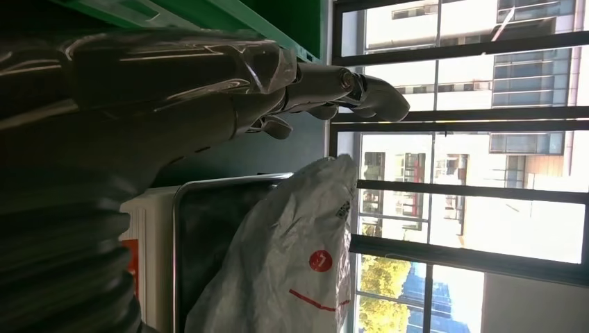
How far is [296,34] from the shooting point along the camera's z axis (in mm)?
350
